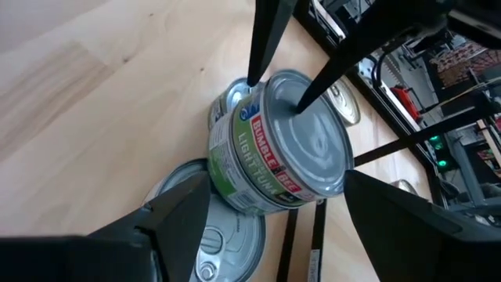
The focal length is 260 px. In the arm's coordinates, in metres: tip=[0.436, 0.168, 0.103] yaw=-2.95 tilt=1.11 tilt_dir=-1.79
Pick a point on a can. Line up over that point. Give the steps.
Can: at (293, 147)
Going straight down, the gripper lands at: (173, 234)
Offset right in the image ≈ 0.020 m
Offset up in the image ≈ 0.031 m
Image right, in the arm's axes = (cos(yaw), sin(yaw)) = (cos(-2.95), sin(-2.95)) = (-0.982, -0.190)
Image up, in the arm's axes = (-sin(yaw), cos(yaw)) = (0.190, -0.982)
Move = offset right × image right + offset up × image up = 0.020 × (-0.982, -0.190) + 0.031 × (0.190, -0.982) = (-0.014, -0.034) m
Target = tip + move = (0.436, 0.168) + (-0.014, -0.034) = (0.422, 0.134) m
Distance to move = √((-0.014)² + (-0.034)²) = 0.037 m
Lined up to begin with (within 0.02 m)? 0.037 ≥ 0.02, so no
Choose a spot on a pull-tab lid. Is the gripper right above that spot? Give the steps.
Pull-tab lid: at (308, 133)
Going straight down, the gripper lands at: (173, 234)
Offset right in the image ≈ 0.034 m
Offset up in the image ≈ 0.046 m
Image right, in the arm's axes = (cos(yaw), sin(yaw)) = (cos(-2.95), sin(-2.95)) = (-0.982, -0.190)
Image up, in the arm's axes = (-sin(yaw), cos(yaw)) = (0.190, -0.982)
Move = offset right × image right + offset up × image up = 0.034 × (-0.982, -0.190) + 0.046 × (0.190, -0.982) = (-0.025, -0.052) m
Target = tip + move = (0.436, 0.168) + (-0.025, -0.052) = (0.411, 0.116) m
Distance to move = √((-0.025)² + (-0.052)²) = 0.058 m
Lined up (within 0.02 m)? 0.058 ≥ 0.02, so no
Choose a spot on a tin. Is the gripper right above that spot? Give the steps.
Tin: at (239, 90)
Going straight down, the gripper lands at: (173, 234)
Offset right in the image ≈ 0.024 m
Offset up in the image ≈ 0.125 m
Image right, in the arm's axes = (cos(yaw), sin(yaw)) = (cos(-2.95), sin(-2.95)) = (-0.982, -0.190)
Image up, in the arm's axes = (-sin(yaw), cos(yaw)) = (0.190, -0.982)
Move = offset right × image right + offset up × image up = 0.024 × (-0.982, -0.190) + 0.125 × (0.190, -0.982) = (0.000, -0.127) m
Target = tip + move = (0.436, 0.168) + (0.000, -0.127) = (0.436, 0.041) m
Distance to move = √(0.000² + (-0.127)²) = 0.127 m
Lined up (within 0.02 m)? 0.127 ≥ 0.02, so no
